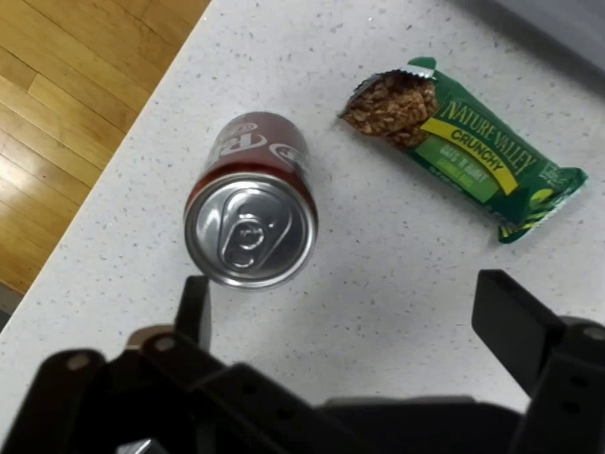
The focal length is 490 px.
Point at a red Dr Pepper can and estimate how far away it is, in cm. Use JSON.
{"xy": [250, 216], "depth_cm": 19.6}
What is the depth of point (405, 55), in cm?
26.2
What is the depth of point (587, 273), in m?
0.312
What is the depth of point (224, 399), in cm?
8.8
